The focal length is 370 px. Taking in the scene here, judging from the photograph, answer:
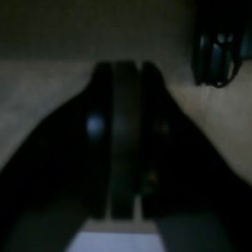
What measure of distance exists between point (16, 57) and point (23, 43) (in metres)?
0.036

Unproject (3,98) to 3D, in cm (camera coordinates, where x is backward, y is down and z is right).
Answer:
(-80.8, -6.1, -26.7)

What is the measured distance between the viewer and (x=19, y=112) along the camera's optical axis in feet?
2.720

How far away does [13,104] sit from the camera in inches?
32.21

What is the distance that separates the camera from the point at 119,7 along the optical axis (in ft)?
2.177

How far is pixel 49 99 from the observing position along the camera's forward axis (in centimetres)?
80.3

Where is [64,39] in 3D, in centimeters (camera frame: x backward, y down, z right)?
(-71.1, -16.7, -12.0)

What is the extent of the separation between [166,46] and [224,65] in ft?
0.373

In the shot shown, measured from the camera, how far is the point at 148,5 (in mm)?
660

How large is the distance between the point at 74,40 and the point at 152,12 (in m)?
0.158

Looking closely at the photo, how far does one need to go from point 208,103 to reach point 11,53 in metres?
0.419

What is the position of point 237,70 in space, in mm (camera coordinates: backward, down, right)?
(-707, -106, 211)

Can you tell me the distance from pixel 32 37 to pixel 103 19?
5.71 inches

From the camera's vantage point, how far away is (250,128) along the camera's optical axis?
2.718ft

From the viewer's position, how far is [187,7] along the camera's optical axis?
659mm

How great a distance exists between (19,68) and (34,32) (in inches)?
3.65

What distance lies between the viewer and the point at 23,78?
2.533 feet

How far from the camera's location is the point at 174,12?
66.7 cm
